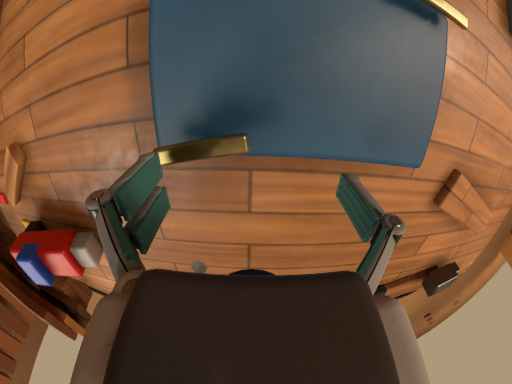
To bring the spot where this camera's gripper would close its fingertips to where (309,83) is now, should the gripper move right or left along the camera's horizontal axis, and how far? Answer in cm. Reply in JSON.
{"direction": "right", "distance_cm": 4.1}

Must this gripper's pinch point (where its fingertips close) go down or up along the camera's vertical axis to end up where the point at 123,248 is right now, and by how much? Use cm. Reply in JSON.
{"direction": "down", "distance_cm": 2.4}

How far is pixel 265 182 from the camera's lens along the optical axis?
0.228 meters

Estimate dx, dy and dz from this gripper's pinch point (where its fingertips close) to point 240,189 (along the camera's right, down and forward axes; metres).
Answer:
(-0.015, 0.003, 0.101)

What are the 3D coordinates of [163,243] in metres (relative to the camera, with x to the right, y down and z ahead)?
(-0.145, 0.081, 0.288)

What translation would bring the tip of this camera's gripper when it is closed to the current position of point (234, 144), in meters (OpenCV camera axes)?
(-0.011, -0.024, -0.006)

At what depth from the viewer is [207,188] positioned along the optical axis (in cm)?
23.3

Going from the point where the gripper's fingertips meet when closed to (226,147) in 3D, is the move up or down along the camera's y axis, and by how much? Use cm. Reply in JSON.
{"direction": "up", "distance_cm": 2.2}

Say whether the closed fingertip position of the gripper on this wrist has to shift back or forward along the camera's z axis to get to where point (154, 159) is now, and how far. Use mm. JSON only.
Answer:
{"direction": "back", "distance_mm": 19}

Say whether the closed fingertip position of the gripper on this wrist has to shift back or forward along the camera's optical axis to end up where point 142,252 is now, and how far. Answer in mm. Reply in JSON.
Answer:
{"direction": "back", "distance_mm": 31}

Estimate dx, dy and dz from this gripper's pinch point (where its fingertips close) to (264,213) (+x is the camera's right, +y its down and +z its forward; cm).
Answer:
(1.4, 3.3, 12.1)

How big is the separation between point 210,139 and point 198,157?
0.050 feet

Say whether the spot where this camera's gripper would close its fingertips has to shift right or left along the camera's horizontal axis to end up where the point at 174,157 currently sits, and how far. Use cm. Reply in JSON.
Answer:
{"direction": "left", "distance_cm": 5.3}

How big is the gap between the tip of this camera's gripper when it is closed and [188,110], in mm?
72

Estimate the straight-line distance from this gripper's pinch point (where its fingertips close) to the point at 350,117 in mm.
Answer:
92

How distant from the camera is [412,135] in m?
0.142

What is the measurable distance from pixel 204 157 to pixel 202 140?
0.038 feet

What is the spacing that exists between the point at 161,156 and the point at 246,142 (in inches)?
2.40

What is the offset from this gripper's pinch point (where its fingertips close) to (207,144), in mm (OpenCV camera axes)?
(-29, -25, -6)

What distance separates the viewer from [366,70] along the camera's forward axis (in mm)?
116
